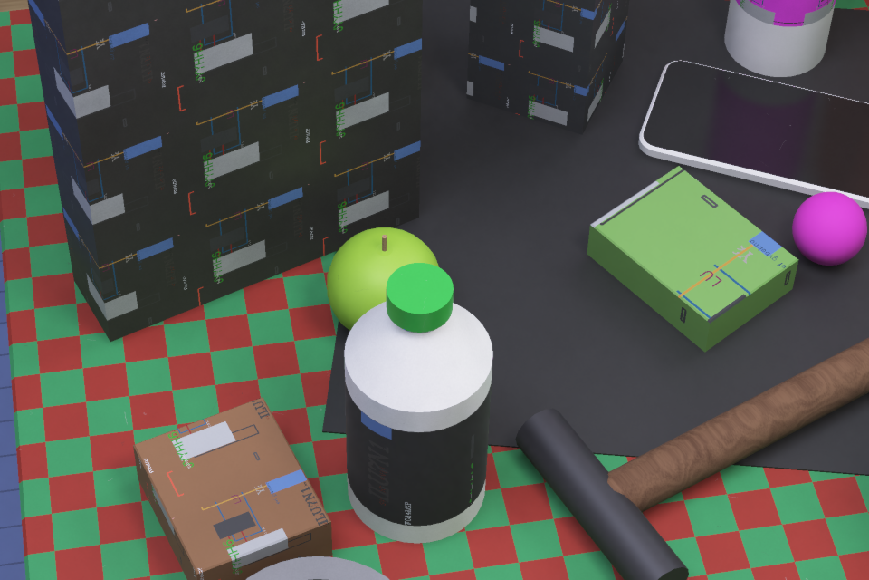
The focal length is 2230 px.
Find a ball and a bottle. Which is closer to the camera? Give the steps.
Ball: at (829, 228), depth: about 117.9 cm
Bottle: at (417, 410), depth: about 100.7 cm
Comparison: 100.7 < 117.9
Closer to the camera: bottle
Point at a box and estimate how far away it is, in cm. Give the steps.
Position in the image: (692, 257)
Opposite edges: (626, 201), (759, 312)
Size in pixels = sqrt((759 - 626)^2 + (312 - 201)^2) = 173 px
Actual size: about 9.3 cm
Depth = focal length * actual size / size in pixels = 2230 * 9.3 / 173 = 119.9 cm
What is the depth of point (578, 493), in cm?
108.1
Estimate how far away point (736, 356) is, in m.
1.166
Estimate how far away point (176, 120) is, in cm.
107.4
